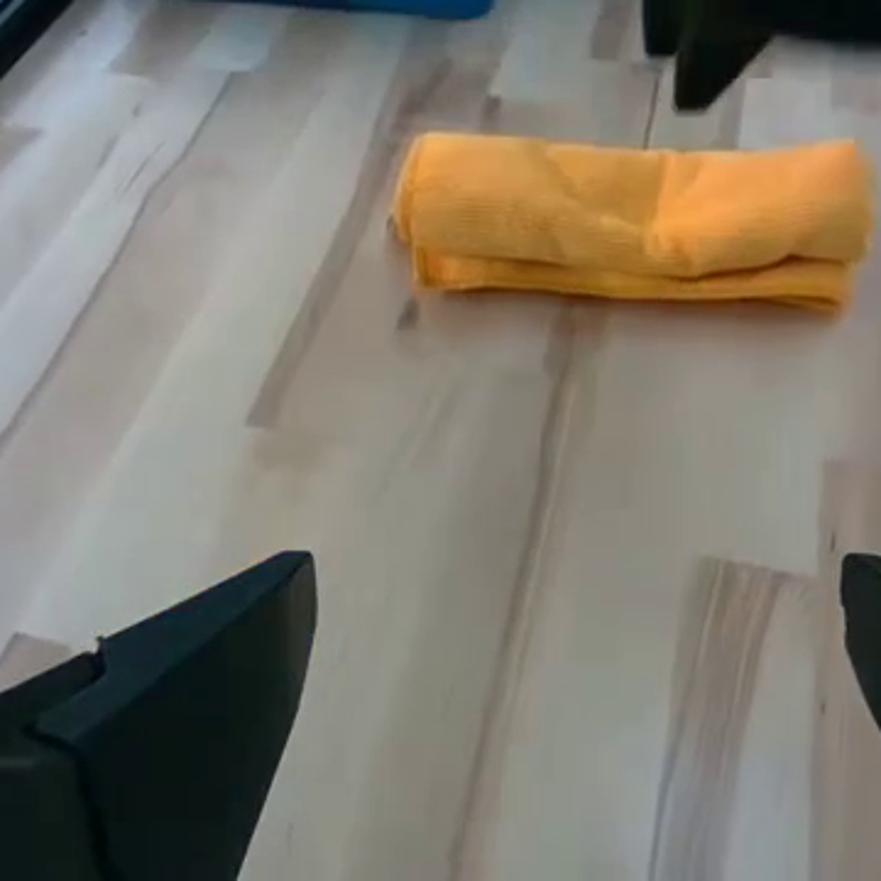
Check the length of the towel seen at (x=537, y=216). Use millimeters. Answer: Around 192 mm.
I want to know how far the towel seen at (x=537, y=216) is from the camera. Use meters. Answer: Around 0.322 m.
